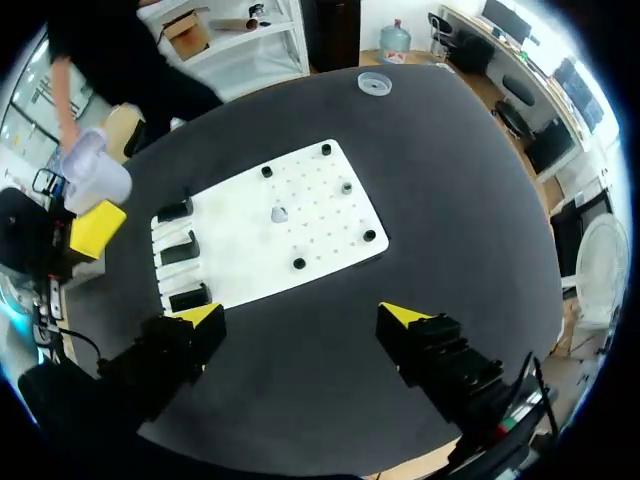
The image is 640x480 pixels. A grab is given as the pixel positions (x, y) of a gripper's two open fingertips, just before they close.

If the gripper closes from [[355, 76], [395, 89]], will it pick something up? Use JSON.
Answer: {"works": true}

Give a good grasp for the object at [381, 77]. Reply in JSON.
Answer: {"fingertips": [[356, 75], [397, 87]]}

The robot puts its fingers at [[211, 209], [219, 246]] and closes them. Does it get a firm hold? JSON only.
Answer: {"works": false, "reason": "misses"}

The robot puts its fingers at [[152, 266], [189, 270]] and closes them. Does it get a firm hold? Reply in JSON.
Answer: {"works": false, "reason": "slips"}

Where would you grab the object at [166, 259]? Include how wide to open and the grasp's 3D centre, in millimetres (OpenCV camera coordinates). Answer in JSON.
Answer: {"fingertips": [[184, 238], [190, 269]], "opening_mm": 42, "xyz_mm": [-152, 26, 235]}

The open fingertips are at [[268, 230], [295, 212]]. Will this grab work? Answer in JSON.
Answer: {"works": true}

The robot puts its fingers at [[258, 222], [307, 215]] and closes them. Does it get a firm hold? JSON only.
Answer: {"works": true}

